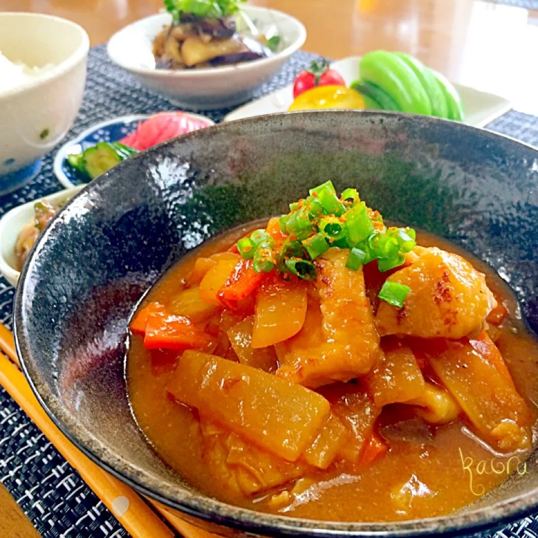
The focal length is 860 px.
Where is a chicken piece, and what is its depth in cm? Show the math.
Pixel: (337, 329)
Edge pixels: (325, 384), (348, 250)
Apparent size = √((348 - 325)² + (384 - 250)²) = 136 px
Real size ≈ 4.4 cm
Depth = focal length × real size / apparent size = 860 × 4.4 / 136 = 27.8 cm
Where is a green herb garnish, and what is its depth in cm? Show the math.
Pixel: (328, 233)
Edge pixels: (240, 240), (415, 238)
Apparent size = √((415 - 240)² + (240 - 238)²) = 175 px
Real size ≈ 6.1 cm
Depth = focal length × real size / apparent size = 860 × 6.1 / 175 = 30.0 cm
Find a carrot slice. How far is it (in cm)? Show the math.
Pixel: (174, 333)
Edge pixels: (145, 328), (210, 339)
Apparent size = √((210 - 145)² + (339 - 328)²) = 66 px
Real size ≈ 2.4 cm
Depth = focal length × real size / apparent size = 860 × 2.4 / 66 = 31.3 cm
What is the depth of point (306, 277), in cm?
29.2
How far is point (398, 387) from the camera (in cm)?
28.1
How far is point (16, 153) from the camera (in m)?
0.41
